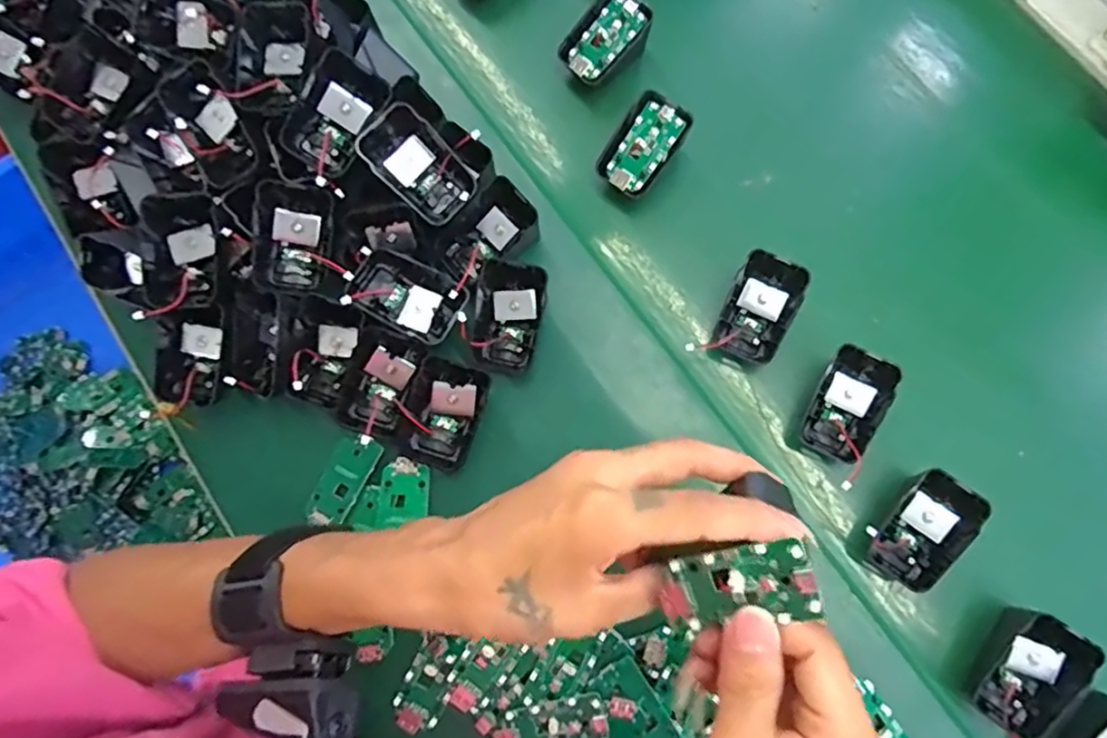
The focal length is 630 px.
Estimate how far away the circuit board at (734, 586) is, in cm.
24.8
